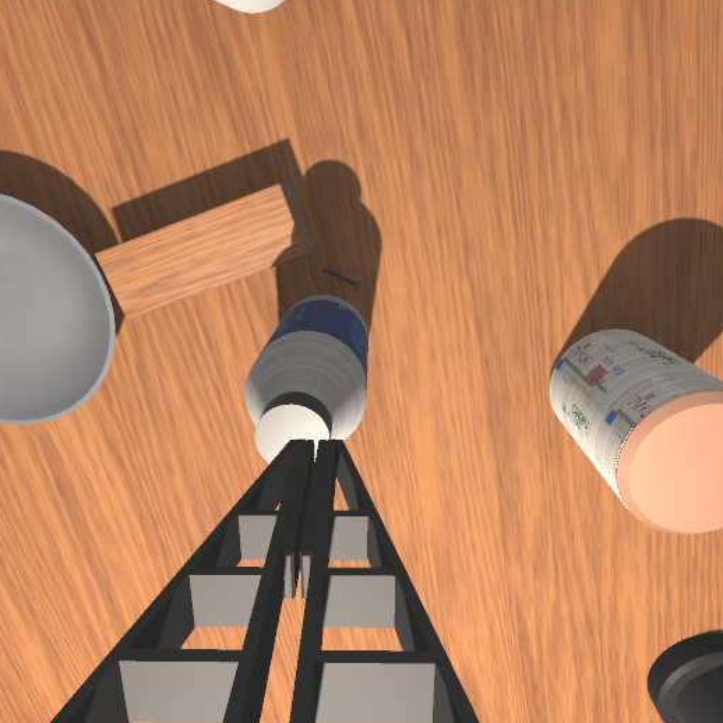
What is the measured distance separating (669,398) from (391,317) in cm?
15.9

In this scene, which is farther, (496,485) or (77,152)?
(496,485)

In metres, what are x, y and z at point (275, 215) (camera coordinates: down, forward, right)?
(-0.078, 0.287, -0.046)

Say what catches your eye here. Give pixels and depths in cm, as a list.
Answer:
- can (653,429): 24.1 cm
- bottle (310,376): 23.1 cm
- block (207,250): 29.3 cm
- bowl (27,313): 34.1 cm
- bolt (344,278): 32.9 cm

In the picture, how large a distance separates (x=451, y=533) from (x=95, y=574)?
272mm

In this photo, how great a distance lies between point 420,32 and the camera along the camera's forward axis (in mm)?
289

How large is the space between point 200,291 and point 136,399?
110mm

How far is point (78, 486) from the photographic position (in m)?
0.39

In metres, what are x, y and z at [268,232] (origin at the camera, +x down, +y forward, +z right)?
(-0.070, 0.289, -0.050)

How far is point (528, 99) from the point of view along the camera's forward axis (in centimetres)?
29.9

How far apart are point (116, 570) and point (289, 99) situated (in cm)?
35.7

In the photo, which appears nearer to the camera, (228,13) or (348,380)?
(348,380)

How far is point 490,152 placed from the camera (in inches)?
12.12

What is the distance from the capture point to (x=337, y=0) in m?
0.28

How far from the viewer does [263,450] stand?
0.709 ft

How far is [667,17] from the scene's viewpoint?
0.28m

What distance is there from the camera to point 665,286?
331mm

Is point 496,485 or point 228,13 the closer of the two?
point 228,13
